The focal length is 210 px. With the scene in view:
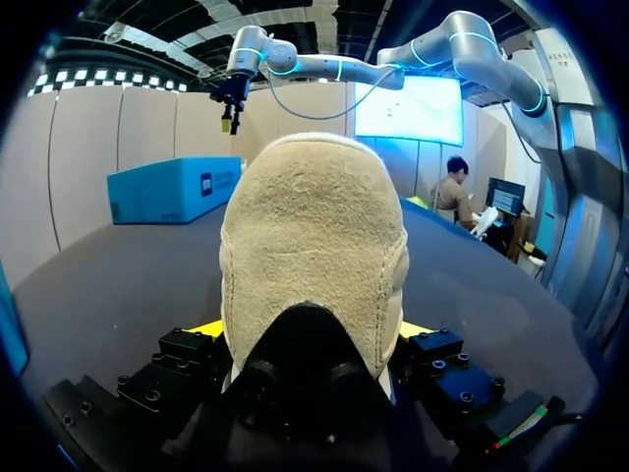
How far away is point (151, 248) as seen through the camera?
263 millimetres

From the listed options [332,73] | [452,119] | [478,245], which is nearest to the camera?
[478,245]

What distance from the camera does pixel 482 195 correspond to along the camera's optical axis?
186.8cm

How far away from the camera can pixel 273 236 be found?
0.245 feet

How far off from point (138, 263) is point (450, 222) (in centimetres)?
67.1

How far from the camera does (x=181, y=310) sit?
151 mm

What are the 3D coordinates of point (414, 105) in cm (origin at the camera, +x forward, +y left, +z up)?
(140.3, -90.7, 120.6)

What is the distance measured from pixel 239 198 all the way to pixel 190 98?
2.845m

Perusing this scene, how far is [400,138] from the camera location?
1602 mm

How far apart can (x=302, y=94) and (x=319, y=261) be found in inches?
99.88

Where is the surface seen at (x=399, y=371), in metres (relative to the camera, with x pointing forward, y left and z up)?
(0.079, -0.042, -0.062)

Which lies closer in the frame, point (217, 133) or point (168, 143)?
point (168, 143)

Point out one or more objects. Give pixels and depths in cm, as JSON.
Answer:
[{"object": "beige shoe", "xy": [313, 255], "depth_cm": 7.4}]

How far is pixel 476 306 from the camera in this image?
0.160 meters

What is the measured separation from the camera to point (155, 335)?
11.6cm

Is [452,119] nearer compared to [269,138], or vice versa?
[452,119]

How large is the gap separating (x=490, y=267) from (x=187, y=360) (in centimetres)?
37.3

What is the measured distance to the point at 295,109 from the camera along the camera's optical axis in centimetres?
204.5
